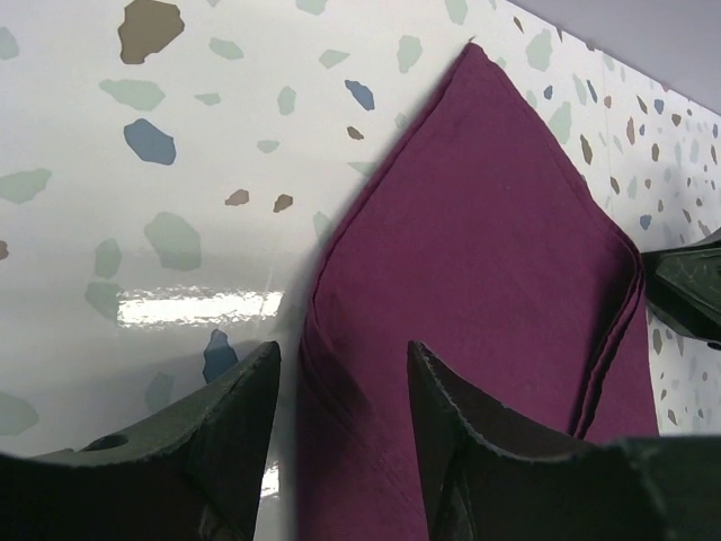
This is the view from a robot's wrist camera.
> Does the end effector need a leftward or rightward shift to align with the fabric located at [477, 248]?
Right
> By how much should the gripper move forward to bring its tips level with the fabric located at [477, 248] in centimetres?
6.9 centimetres
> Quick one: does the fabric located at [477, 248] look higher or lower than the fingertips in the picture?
Higher
